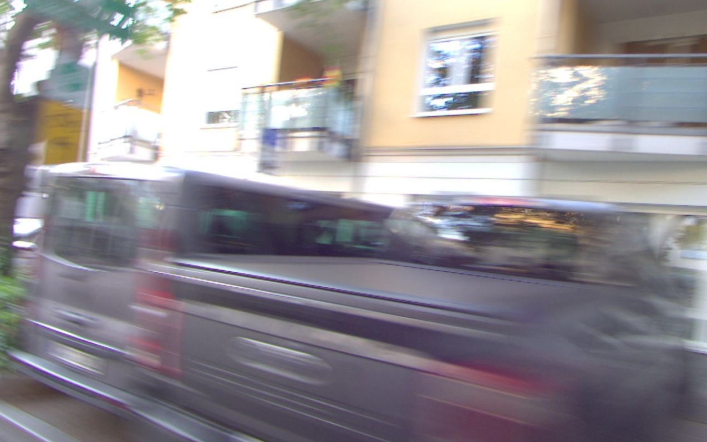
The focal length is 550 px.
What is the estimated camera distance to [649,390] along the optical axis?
3.13 m

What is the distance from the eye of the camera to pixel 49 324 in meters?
4.35

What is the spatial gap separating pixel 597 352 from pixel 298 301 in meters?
1.32

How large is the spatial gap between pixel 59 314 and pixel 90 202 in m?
0.89

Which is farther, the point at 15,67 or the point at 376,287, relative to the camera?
the point at 15,67

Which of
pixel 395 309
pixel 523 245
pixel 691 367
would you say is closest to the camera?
pixel 395 309

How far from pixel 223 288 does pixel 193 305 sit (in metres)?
0.33

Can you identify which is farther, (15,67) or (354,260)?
(15,67)

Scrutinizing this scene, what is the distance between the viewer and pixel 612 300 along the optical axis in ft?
9.17

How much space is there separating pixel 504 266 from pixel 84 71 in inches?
180

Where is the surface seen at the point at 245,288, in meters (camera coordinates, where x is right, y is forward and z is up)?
(-0.42, 2.22, -0.26)

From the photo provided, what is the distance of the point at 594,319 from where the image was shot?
2.33m

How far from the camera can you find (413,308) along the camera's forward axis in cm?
188

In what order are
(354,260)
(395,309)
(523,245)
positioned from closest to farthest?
(395,309), (523,245), (354,260)

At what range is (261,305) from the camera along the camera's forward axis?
7.10 ft

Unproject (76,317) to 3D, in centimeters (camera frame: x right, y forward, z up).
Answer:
(-191, 407, -67)

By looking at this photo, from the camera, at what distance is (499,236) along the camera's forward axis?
4006 millimetres

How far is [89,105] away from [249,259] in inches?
149

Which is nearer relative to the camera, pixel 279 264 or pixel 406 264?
pixel 279 264

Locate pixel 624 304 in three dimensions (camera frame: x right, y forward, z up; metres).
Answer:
(1.52, 2.89, -0.45)

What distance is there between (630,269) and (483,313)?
71.0 inches

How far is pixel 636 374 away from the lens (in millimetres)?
2822

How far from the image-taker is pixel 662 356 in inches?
134
